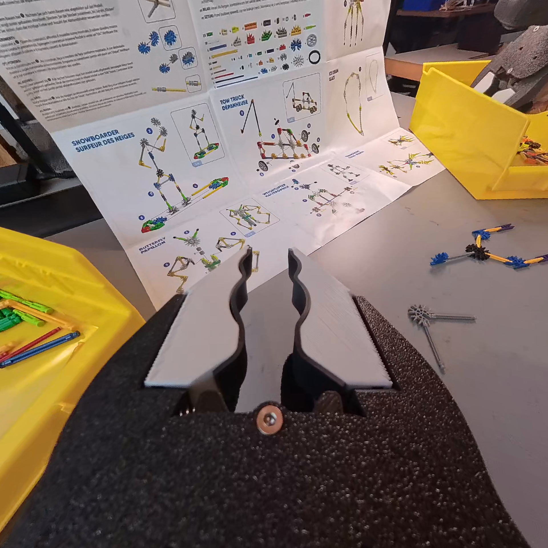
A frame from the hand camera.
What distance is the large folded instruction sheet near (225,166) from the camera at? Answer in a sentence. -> In camera coordinates, the large folded instruction sheet near (225,166) has a depth of 343 mm.
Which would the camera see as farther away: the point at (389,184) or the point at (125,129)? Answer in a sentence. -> Of the two, the point at (389,184) and the point at (125,129), the farther is the point at (389,184).
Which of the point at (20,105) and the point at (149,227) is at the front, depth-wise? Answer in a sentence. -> Of the point at (20,105) and the point at (149,227), the shallower in depth is the point at (149,227).
